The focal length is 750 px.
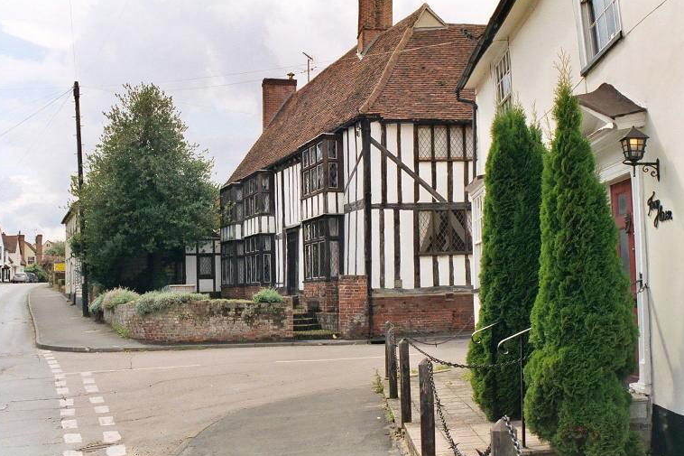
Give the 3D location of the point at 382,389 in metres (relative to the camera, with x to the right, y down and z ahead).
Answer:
(0.66, 2.64, 12.32)

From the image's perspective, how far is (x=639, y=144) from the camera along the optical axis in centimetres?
684

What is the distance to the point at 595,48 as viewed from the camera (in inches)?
339

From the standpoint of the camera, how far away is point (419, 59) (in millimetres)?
25085

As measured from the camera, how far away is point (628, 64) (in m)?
7.50

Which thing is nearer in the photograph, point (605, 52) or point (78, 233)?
point (605, 52)

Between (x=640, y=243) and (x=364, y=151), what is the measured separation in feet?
51.5

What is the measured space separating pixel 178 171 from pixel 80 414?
21.3 meters

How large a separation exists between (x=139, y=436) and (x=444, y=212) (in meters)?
14.8

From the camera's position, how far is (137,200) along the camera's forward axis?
102 feet

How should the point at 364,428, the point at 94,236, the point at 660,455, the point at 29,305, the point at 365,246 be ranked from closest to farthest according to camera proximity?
the point at 660,455 → the point at 364,428 → the point at 365,246 → the point at 94,236 → the point at 29,305

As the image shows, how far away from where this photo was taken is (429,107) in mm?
23130

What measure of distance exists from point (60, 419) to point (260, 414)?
9.44ft

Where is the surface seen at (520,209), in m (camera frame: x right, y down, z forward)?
(2.00, -0.21, 8.44)

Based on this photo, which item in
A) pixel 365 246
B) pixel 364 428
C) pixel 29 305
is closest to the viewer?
pixel 364 428

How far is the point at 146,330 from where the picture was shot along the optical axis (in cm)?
2179

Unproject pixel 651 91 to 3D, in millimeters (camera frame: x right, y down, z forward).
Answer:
(2881, -1266, 7000)

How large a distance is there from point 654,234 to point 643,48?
1762 millimetres

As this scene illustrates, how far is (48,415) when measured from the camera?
11165 millimetres

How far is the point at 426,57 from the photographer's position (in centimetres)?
2523

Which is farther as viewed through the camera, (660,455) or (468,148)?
(468,148)

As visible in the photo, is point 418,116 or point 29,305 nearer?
point 418,116

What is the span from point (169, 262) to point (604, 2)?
29781mm
